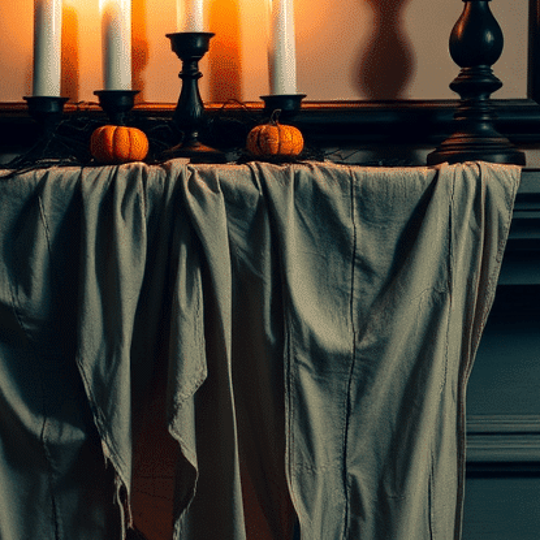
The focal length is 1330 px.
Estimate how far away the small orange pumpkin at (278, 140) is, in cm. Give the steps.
Opposite edges: (246, 142), (304, 142)
Physical span ≈ 6.7 cm
Span in pixels = 304 - 246 = 58 px
Depth = focal length × physical span / span in pixels = 1330 × 6.7 / 58 = 153.6 cm
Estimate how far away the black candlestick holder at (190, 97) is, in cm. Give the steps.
Opposite edges: (195, 31), (198, 162)
Physical span ≈ 16.2 cm
Span in pixels = √((198 - 195)² + (162 - 31)²) = 131 px
Depth = focal length × physical span / span in pixels = 1330 × 16.2 / 131 = 164.5 cm
